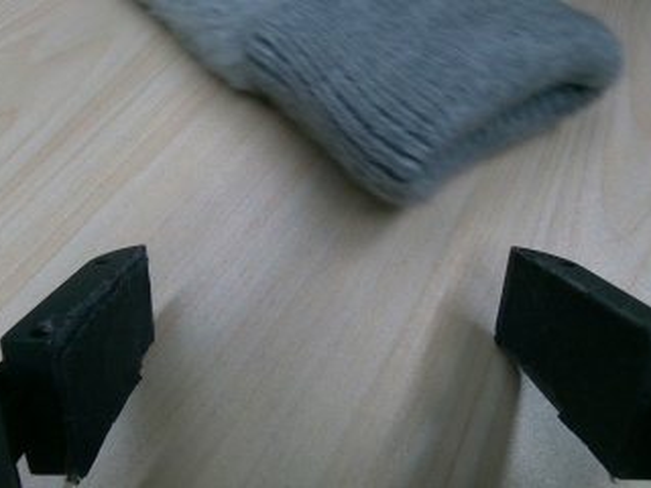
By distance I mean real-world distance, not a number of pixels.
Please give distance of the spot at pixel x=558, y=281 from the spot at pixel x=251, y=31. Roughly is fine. 10 cm
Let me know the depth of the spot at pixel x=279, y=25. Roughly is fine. 12 cm
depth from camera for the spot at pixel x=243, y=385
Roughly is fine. 10 cm
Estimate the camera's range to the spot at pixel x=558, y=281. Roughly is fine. 8 cm
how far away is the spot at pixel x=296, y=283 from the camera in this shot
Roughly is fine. 11 cm
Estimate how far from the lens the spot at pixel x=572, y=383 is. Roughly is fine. 8 cm
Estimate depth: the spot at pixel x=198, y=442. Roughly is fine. 9 cm
